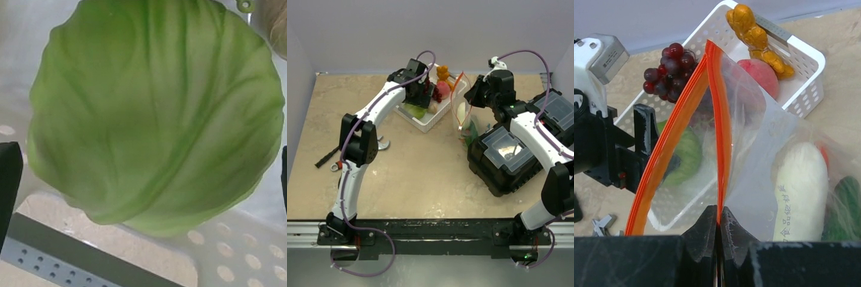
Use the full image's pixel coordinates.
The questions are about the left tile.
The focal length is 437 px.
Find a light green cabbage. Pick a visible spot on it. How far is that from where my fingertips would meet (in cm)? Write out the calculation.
Where the fingertips would meet: at (149, 152), depth ~ 14.8 cm
Light green cabbage: at (158, 113), depth ~ 13.8 cm
Ahead = object depth - fingertip depth = 13.8 - 14.8 = -1.0 cm
Right of the fingertips ~ 0.3 cm
Down from the fingertips ~ -1.4 cm
Distance = sqrt(ahead**2 + right**2 + down**2) = sqrt((-1.0)**2 + 0.3**2 + (-1.4)**2) = 1.7 cm
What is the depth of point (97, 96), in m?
0.139
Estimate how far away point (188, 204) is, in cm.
15.0
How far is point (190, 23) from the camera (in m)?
0.143
